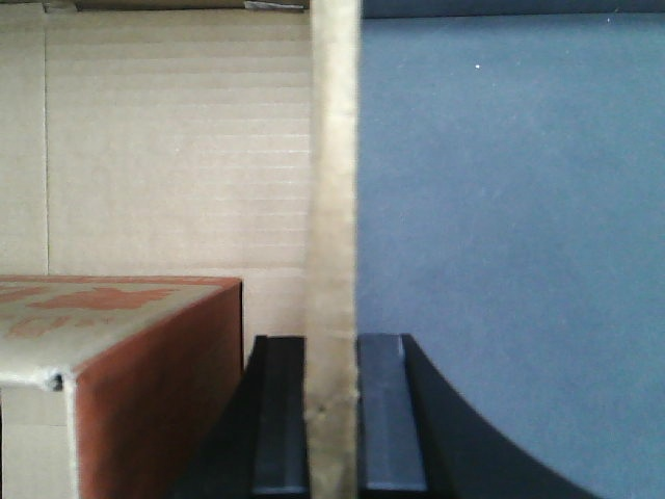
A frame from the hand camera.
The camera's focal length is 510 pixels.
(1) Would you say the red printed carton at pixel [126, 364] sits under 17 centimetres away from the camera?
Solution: Yes.
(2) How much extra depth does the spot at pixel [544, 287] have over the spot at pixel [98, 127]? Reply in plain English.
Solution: Seen from the camera, the spot at pixel [544, 287] lies further off than the spot at pixel [98, 127] by about 25.4 centimetres.
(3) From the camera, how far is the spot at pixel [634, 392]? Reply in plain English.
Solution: The camera sees the spot at pixel [634, 392] at a depth of 47.4 centimetres.
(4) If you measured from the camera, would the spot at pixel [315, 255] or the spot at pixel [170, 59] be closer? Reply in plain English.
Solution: Of the spot at pixel [315, 255] and the spot at pixel [170, 59], the camera is closer to the spot at pixel [315, 255].
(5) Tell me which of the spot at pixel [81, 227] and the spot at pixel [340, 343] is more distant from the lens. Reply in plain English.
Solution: Ranking the spot at pixel [81, 227] and the spot at pixel [340, 343] by depth, the farther comes out as the spot at pixel [81, 227].
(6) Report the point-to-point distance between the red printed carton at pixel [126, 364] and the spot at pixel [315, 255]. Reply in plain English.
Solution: The segment joining the red printed carton at pixel [126, 364] and the spot at pixel [315, 255] has a length of 7.1 centimetres.
